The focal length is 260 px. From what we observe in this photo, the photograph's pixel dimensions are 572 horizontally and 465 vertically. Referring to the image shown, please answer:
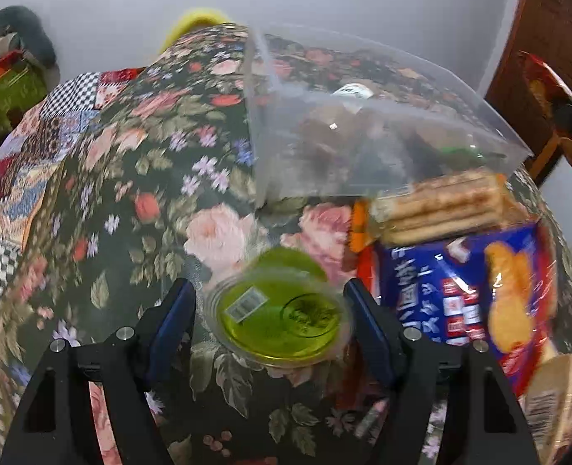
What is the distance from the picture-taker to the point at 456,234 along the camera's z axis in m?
0.104

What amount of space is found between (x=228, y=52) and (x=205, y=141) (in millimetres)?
247

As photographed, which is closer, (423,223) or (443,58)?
(423,223)

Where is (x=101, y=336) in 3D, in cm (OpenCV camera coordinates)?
(-9.4, 5.6, 9.9)

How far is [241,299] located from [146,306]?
54mm

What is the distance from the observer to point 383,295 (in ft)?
0.389

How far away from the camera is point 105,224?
0.421 feet

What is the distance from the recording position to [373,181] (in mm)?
153

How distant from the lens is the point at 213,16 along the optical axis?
2.850ft

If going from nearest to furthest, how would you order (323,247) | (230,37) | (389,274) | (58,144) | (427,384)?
(427,384), (389,274), (323,247), (230,37), (58,144)

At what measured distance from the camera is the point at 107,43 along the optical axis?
780 mm

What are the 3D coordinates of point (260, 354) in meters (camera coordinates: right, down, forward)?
(-0.010, 0.053, 0.101)

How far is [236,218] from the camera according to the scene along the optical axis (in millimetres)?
147

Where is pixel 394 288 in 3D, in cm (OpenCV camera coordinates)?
(5.1, 2.7, 11.1)

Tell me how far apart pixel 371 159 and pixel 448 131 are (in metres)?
0.052

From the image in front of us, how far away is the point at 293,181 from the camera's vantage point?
0.462 ft

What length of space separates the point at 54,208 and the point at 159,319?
237 millimetres

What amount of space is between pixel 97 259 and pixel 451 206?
191 mm

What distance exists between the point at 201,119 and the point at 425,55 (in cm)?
177.0

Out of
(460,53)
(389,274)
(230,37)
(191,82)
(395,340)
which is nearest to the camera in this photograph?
(395,340)

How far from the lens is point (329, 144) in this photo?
0.118m

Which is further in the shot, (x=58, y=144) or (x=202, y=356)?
(x=58, y=144)

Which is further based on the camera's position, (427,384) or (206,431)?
(206,431)
